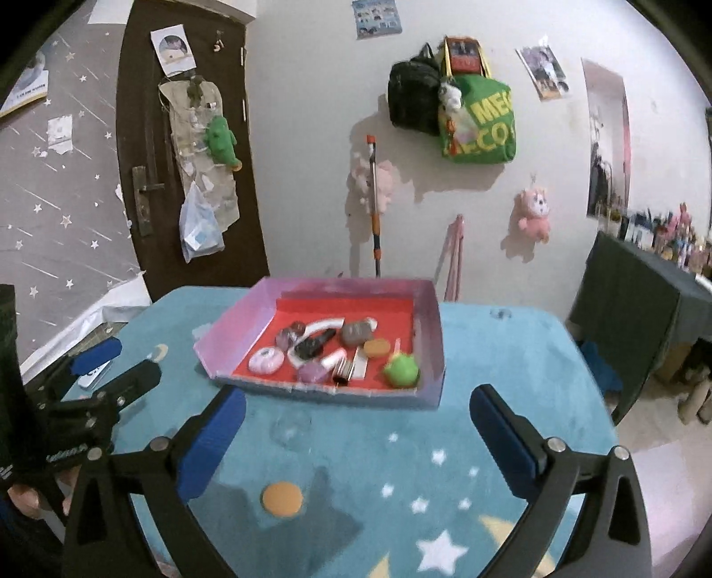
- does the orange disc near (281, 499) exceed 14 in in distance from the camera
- No
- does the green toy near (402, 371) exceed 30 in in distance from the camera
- No
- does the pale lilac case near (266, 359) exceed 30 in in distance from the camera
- No
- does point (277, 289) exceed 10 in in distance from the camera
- Yes
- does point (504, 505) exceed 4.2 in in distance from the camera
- Yes
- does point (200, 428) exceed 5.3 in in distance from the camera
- No
